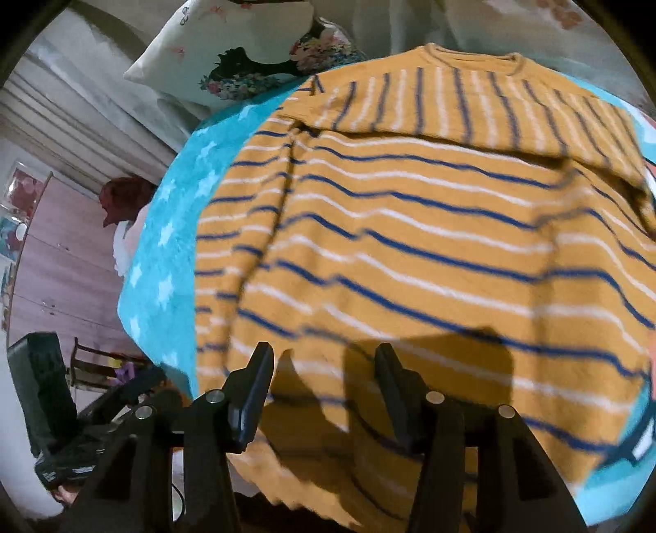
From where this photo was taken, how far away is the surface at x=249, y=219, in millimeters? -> 205 millimetres
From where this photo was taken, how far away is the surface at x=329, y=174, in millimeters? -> 193 millimetres
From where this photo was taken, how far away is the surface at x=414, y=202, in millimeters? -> 162 millimetres
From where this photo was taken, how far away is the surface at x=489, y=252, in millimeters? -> 130 millimetres
